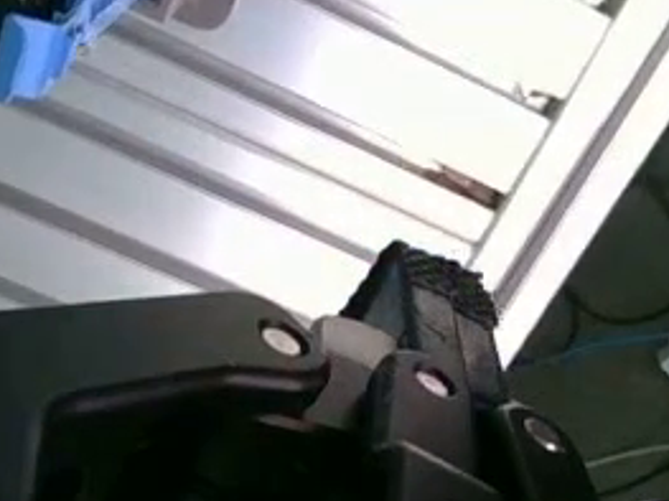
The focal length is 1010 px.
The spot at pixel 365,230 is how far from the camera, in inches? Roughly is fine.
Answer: It's 15 in away.
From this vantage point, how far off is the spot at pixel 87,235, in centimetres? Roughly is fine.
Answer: Estimated at 40 cm.
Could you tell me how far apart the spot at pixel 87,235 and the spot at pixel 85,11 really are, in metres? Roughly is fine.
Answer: The distance is about 0.19 m.
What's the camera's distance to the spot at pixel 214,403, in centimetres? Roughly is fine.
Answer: It's about 10 cm away.
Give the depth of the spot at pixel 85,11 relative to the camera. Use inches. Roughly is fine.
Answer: I'd estimate 9 in.
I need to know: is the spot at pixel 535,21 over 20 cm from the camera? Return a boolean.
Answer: True
